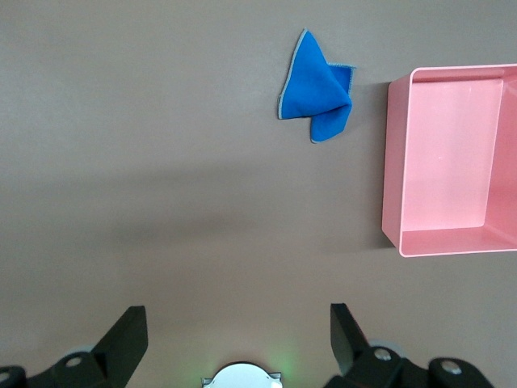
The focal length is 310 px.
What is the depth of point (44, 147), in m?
0.594
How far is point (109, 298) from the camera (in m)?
0.676
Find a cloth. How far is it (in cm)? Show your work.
Position in the image: (317, 90)
Edge pixels: (286, 78), (351, 99)
Span in pixels = sqrt((351 - 286)**2 + (99 - 78)**2) = 68 px
True span ~ 12.3 cm
Depth = focal length * true span / span in pixels = 310 * 12.3 / 68 = 56.1 cm
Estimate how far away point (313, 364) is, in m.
0.732
